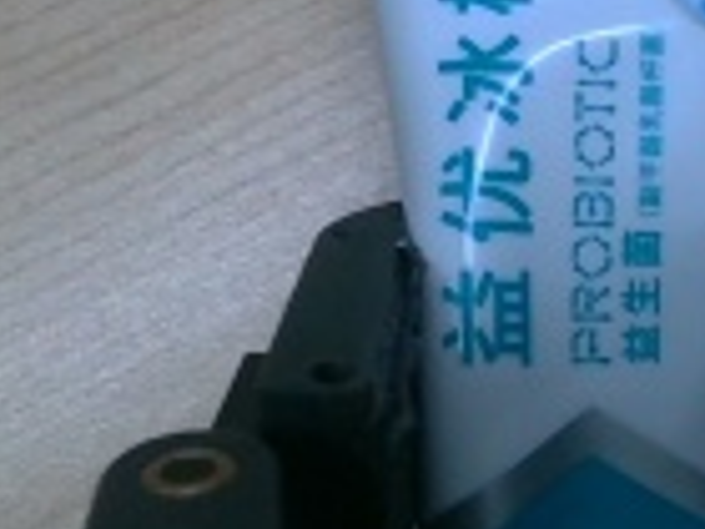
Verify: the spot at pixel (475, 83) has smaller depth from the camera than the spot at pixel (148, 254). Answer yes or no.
Yes
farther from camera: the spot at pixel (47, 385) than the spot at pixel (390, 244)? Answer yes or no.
Yes
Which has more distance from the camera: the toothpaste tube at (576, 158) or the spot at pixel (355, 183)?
The spot at pixel (355, 183)
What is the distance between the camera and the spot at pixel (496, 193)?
8.4 centimetres
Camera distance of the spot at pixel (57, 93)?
11.9 centimetres
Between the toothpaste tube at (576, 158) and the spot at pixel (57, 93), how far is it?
6.1 centimetres
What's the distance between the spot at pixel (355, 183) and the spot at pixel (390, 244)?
2.8 centimetres
